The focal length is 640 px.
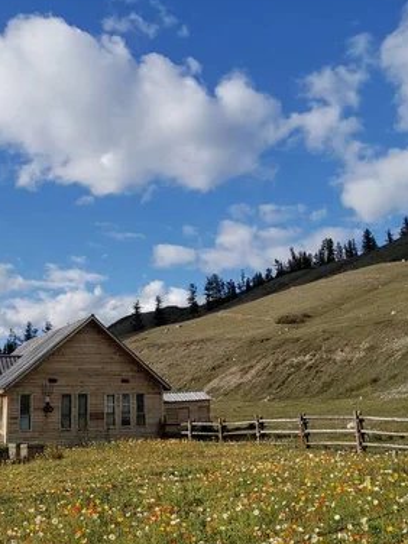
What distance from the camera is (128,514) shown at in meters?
12.4

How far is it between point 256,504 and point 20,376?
26.9 m

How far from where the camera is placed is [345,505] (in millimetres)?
11310

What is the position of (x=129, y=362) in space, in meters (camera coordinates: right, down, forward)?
(-4.76, 5.78, 40.86)

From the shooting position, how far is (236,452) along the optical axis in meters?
26.8

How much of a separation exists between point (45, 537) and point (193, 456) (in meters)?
15.3

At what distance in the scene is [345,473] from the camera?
49.9 ft

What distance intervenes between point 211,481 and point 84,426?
24.0m

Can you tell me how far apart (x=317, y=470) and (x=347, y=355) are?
5065 cm

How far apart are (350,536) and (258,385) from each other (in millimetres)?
59363

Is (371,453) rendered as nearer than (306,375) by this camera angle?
Yes

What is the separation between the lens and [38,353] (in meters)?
39.1

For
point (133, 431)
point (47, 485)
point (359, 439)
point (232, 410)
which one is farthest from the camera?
point (232, 410)

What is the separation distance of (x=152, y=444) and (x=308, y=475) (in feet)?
62.4

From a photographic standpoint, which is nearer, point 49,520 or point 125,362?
point 49,520

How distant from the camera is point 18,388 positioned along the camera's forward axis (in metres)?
36.9

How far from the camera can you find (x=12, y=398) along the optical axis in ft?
120

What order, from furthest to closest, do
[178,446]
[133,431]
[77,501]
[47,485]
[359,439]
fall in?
[133,431] → [178,446] → [359,439] → [47,485] → [77,501]

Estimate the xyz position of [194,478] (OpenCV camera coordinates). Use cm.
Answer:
(-27, 549, 1730)

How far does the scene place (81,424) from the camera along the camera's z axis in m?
38.5

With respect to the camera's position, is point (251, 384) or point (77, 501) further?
point (251, 384)

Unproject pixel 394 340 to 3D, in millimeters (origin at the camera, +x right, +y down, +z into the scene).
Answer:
(18291, 6668, 63831)

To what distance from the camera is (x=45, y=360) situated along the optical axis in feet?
124
